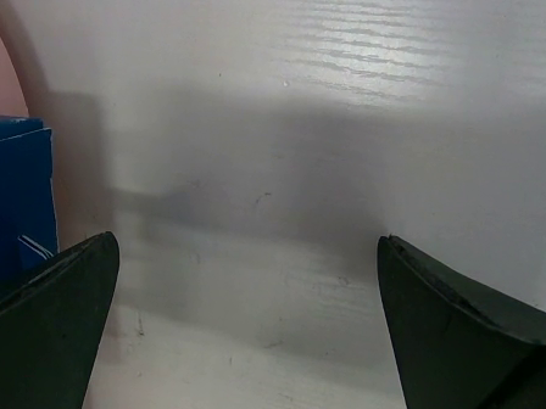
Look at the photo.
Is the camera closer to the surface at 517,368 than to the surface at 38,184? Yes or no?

Yes

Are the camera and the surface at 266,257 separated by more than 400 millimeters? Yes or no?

No

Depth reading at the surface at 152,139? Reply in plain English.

The surface at 152,139 lies at roughly 167 millimeters from the camera.

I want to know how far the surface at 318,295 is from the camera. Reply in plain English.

The z-distance from the camera to the surface at 318,295 is 165 millimeters.

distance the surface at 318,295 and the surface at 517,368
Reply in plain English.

The actual distance between the surface at 318,295 and the surface at 517,368 is close to 97 millimeters.

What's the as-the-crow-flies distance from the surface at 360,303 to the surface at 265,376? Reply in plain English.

The direct distance between the surface at 360,303 and the surface at 265,376 works out to 52 millimeters.

